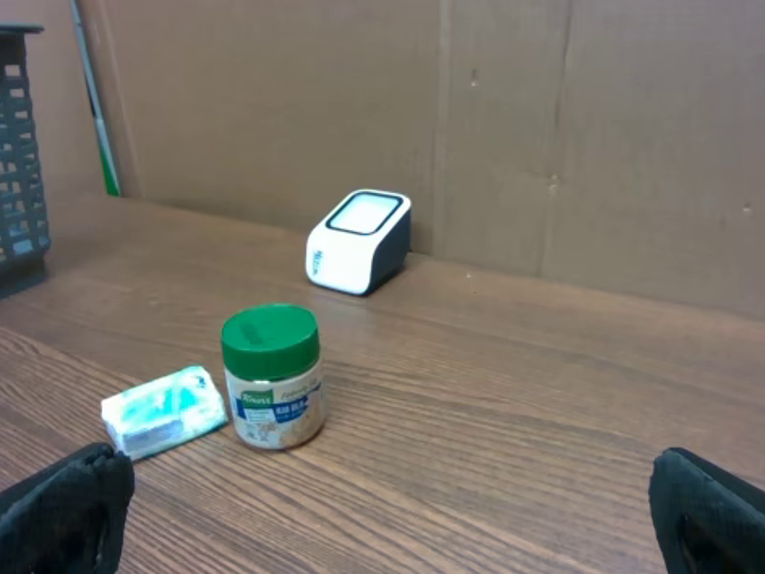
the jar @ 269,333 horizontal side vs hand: left
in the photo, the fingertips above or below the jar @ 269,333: below
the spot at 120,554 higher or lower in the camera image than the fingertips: lower
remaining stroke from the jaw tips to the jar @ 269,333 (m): 0.24
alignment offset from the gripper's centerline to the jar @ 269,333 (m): 0.09 left and 0.11 down
